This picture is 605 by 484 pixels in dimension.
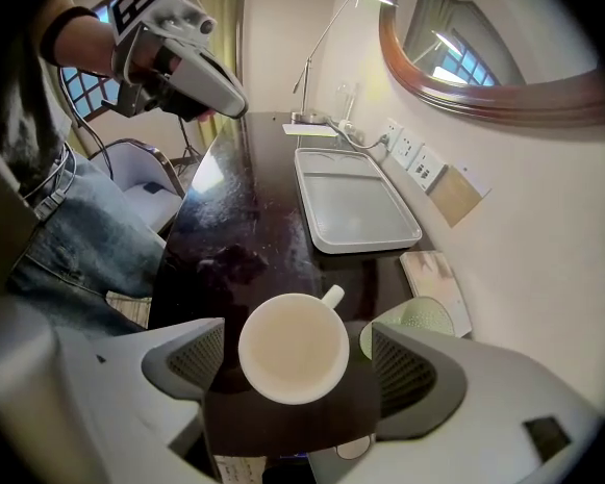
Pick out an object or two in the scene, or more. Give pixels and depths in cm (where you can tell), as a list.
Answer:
- glossy dark bench [243, 213]: 28.1 cm
- pale green ribbed glass tumbler [414, 315]

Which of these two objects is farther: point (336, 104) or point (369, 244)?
point (336, 104)

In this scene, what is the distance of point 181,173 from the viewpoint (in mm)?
1406

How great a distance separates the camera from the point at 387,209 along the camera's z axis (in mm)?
323

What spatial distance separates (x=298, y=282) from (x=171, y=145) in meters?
2.064

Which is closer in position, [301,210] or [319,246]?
[319,246]

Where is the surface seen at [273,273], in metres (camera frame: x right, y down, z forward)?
(-0.043, 0.046, 0.226)

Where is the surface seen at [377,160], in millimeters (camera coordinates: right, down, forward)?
(267, -289, 495)

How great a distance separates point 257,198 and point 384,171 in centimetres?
42.4

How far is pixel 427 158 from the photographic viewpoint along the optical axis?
0.301 meters

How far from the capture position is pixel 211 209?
27.9cm

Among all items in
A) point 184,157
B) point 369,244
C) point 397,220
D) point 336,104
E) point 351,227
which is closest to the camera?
point 369,244

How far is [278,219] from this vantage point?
0.931 feet

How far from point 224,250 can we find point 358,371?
26.2 cm

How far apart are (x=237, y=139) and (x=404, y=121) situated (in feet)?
1.734

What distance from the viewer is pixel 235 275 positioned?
21.6 cm

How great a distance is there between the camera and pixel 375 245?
25.2 cm

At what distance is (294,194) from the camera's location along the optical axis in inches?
12.87
